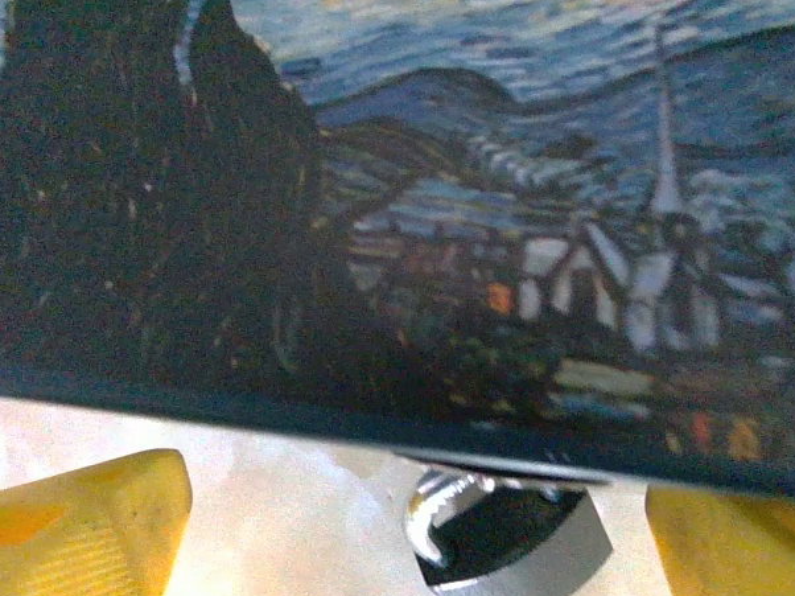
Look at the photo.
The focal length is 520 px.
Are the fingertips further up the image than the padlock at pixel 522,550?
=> Yes.
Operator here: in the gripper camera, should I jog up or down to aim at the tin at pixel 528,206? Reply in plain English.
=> Up.
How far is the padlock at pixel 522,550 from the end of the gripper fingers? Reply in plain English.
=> Roughly 2.1 centimetres.
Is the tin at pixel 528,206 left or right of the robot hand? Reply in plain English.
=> The answer is right.
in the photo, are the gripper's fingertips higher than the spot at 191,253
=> No.
